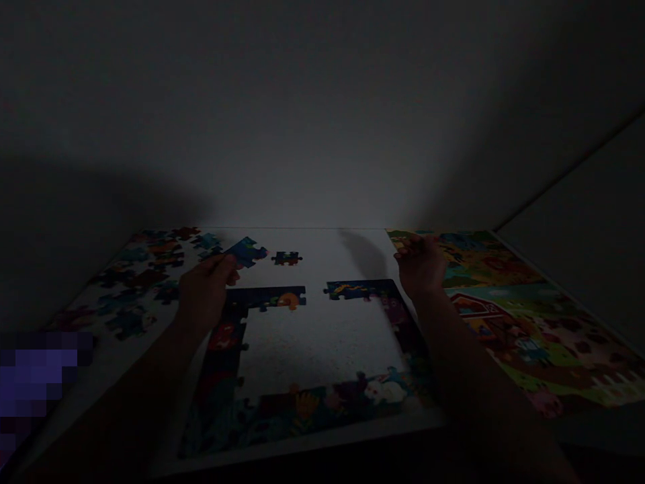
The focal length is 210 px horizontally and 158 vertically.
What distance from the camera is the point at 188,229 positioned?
488 mm

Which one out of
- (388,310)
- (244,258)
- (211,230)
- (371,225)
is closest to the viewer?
(244,258)

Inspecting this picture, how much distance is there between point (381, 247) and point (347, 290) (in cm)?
17.3

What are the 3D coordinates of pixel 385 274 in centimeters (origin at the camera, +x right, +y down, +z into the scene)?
(12.7, 8.7, 41.8)

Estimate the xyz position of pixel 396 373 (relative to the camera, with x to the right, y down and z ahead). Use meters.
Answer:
(0.100, 0.236, 0.276)

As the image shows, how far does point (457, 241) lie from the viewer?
539mm

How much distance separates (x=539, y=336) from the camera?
0.335 m

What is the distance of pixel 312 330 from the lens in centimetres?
31.9

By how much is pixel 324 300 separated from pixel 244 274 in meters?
0.160

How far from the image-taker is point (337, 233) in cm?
52.8

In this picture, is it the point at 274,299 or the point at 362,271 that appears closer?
the point at 274,299

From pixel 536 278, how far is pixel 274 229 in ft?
2.061

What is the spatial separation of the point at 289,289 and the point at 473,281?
37.7 cm

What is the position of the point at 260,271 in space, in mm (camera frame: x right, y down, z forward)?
(-118, 75, 402)

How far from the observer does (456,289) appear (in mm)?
402

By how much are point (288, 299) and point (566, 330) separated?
0.497 meters

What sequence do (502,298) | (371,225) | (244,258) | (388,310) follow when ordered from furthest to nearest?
(371,225) > (502,298) > (388,310) > (244,258)

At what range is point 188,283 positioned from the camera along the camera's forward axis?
0.887ft

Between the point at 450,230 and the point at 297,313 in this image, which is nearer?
the point at 297,313

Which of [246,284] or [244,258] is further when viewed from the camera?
[246,284]

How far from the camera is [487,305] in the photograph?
37.9 cm

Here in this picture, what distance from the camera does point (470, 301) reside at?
38.3 centimetres

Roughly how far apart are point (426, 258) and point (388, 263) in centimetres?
12.5
